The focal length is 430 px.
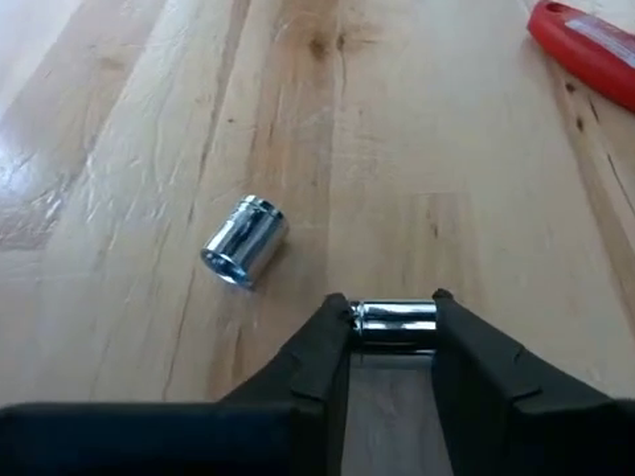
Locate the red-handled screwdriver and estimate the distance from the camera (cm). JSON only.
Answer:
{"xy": [618, 60], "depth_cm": 14.1}

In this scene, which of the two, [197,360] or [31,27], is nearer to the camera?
[197,360]

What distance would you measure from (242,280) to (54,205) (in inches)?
2.99

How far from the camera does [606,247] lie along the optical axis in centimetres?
11.6

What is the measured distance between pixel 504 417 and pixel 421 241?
0.07 metres

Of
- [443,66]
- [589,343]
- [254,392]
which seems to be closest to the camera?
[254,392]

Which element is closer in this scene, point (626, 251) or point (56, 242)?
point (626, 251)

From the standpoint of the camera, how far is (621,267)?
112 mm

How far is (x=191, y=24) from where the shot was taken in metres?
0.21

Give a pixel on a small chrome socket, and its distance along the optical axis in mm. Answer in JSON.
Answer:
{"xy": [392, 328], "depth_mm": 94}

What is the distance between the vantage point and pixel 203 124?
0.17m

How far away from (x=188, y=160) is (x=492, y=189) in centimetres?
10.3

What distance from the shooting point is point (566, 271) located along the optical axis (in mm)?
113

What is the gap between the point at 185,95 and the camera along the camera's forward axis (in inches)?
6.93

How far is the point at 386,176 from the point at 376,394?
0.07 metres

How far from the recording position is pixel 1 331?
0.404 ft

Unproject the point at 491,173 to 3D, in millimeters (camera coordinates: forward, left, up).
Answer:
(136, -57, 21)

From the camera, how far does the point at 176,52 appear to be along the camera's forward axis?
0.20 metres

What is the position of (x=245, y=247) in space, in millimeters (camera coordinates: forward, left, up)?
(116, 19, -3)
